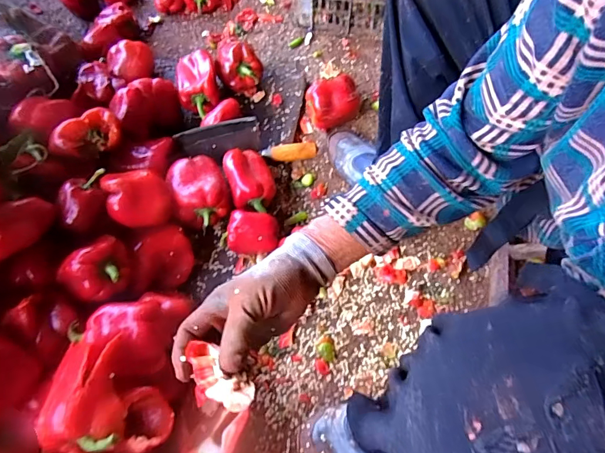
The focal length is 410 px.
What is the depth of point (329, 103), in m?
0.759
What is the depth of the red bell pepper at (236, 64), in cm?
82.3
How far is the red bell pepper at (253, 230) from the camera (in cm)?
69.0
